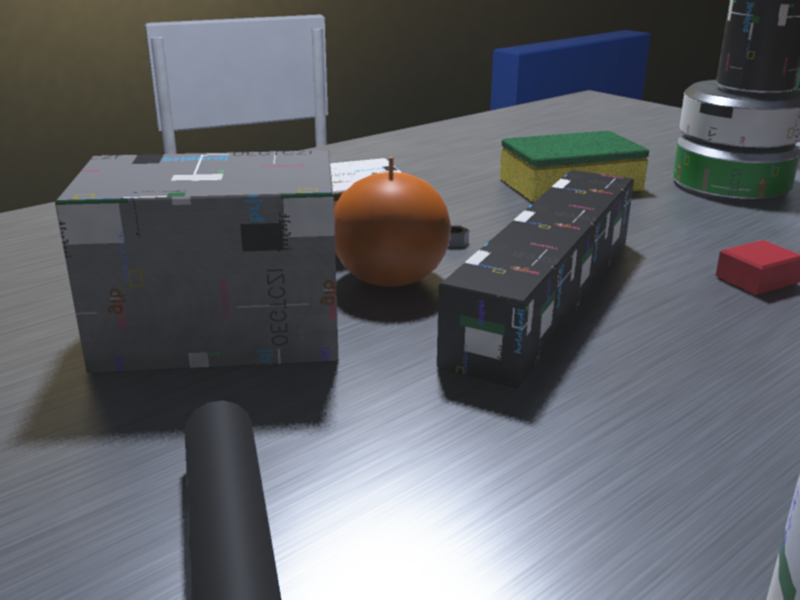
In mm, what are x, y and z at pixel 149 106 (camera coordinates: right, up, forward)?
(-758, 586, 2506)

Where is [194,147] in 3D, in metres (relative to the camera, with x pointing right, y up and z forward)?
(-0.648, 0.481, 2.610)

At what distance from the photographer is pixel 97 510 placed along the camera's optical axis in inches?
11.40

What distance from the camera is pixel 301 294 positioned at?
367 millimetres

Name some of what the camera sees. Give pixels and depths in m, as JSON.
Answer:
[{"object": "box", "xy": [202, 260], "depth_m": 0.355}, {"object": "can", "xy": [735, 172], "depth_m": 0.580}]

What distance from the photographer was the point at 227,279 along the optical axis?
36.0cm

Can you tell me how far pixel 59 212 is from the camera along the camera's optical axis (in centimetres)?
34.0

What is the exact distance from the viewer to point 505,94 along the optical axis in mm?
1950

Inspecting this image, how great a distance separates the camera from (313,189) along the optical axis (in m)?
0.352

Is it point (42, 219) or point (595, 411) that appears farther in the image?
point (42, 219)

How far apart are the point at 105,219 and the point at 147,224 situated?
0.017 metres

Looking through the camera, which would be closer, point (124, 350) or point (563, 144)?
point (124, 350)

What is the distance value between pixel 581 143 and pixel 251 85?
152.5cm

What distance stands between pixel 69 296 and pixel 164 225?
0.131m

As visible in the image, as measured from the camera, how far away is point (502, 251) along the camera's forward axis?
0.393 metres

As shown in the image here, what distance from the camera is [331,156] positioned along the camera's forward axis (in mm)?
693

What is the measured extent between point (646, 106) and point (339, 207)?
540 mm

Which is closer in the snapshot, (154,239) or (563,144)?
(154,239)
